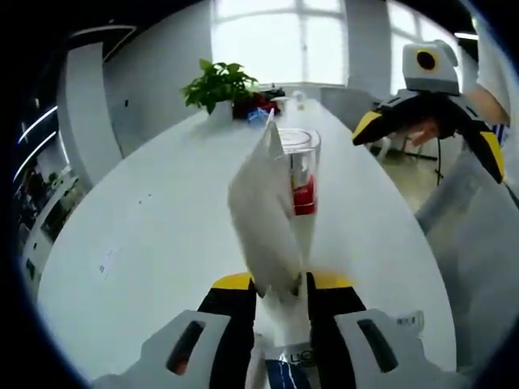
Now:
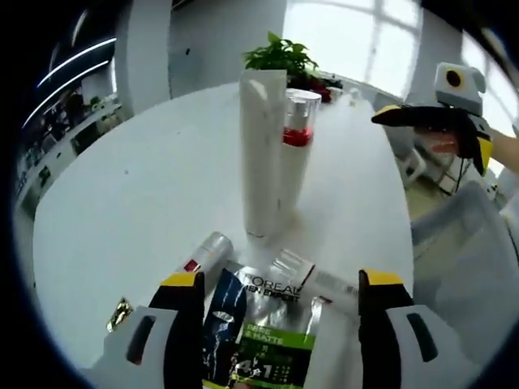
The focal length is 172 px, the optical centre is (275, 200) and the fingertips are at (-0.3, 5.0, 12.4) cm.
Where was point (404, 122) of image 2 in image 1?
[387, 128]
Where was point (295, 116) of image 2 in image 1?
[294, 173]
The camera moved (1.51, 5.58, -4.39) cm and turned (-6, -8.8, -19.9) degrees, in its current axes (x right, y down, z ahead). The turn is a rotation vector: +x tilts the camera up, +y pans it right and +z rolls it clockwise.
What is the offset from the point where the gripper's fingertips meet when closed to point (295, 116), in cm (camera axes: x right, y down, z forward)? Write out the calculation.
Same point in image 1: (294, 173)
Lens distortion: too large to triangulate
Estimated depth ≈ 14.1 cm
Right of the camera ≈ 1.8 cm
Down from the camera ≈ -7.5 cm
From the fingertips = (right, down, depth) - fingertips = (1.8, -7.5, 14.1) - (-0.3, 5.0, 12.4) = (2.1, -12.5, 1.7) cm
Between the fingers? no
